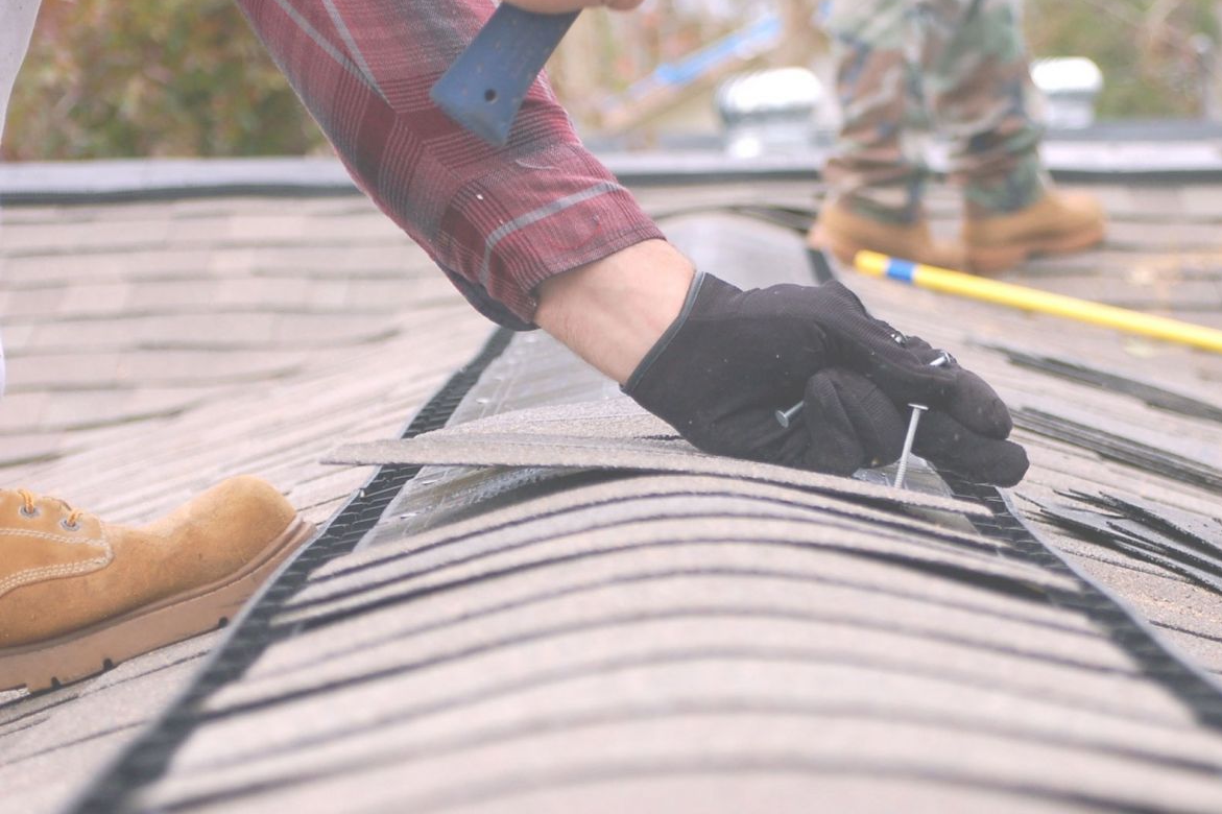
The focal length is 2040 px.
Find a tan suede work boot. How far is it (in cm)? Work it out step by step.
Location: (879, 239)
Endpoints: (813, 225), (962, 256)
Apparent span = sqrt((962 - 813)^2 + (256 - 225)^2) = 152 px
True span ≈ 26.5 cm
Depth = focal length * true span / apparent span = 2040 * 26.5 / 152 = 355.7 cm
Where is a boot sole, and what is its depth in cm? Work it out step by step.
Location: (1033, 247)
Endpoints: (969, 263), (1106, 233)
Apparent span = sqrt((1106 - 969)^2 + (263 - 233)^2) = 140 px
True span ≈ 24.9 cm
Depth = focal length * true span / apparent span = 2040 * 24.9 / 140 = 362.8 cm
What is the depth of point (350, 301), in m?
3.496
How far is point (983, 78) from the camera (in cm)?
359.8
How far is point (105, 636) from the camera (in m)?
2.033
